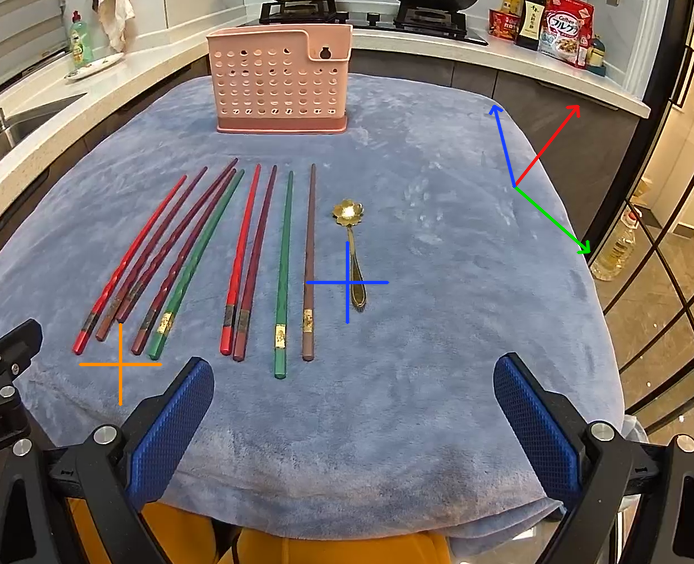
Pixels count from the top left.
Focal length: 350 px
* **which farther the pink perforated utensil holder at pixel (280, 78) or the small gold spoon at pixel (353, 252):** The pink perforated utensil holder
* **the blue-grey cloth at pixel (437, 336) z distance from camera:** 248 mm
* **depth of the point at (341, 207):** 323 mm
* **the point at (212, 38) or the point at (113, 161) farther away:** The point at (113, 161)
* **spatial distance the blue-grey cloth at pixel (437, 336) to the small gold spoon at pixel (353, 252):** 102 mm
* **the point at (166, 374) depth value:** 216 mm
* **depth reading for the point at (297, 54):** 351 mm
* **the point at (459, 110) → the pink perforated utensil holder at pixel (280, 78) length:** 317 mm
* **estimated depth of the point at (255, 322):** 249 mm
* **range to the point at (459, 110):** 525 mm
